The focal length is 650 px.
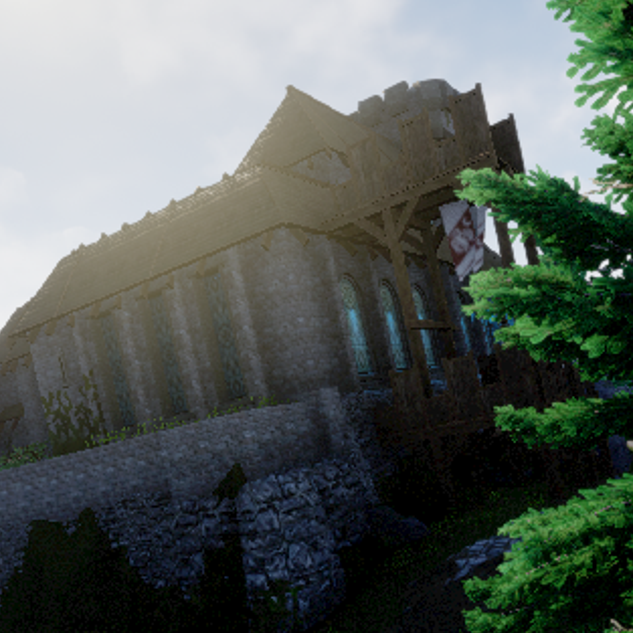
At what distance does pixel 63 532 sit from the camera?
73.8 ft

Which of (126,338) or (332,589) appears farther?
(126,338)

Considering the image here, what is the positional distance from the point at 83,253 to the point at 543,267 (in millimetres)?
29376

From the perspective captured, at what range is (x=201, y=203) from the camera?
27.0m

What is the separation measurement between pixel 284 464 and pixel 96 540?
736 centimetres

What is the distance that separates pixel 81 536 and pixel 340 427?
9315mm

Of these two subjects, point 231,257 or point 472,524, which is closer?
point 472,524

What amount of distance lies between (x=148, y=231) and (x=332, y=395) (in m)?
11.8

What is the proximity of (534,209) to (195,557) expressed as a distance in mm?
16869

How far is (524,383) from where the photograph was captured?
783 inches

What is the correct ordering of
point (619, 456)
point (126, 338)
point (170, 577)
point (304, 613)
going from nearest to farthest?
point (304, 613) < point (170, 577) < point (126, 338) < point (619, 456)

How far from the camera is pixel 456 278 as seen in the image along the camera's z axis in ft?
115

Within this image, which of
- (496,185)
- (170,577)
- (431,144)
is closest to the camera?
(496,185)

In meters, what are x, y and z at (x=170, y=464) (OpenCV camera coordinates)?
(-4.25, 4.51, 19.57)

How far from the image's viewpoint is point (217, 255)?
24643 mm

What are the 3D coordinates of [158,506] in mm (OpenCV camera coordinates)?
(-4727, 5894, 19850)

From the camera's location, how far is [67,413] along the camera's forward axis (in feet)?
98.4

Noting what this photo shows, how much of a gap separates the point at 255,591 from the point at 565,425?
1345 centimetres

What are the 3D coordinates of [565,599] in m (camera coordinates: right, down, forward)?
(1.94, 2.21, 4.57)

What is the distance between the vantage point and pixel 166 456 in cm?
1966

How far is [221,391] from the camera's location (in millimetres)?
24581

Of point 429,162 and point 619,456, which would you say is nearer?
point 429,162

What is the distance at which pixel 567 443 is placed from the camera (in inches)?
192
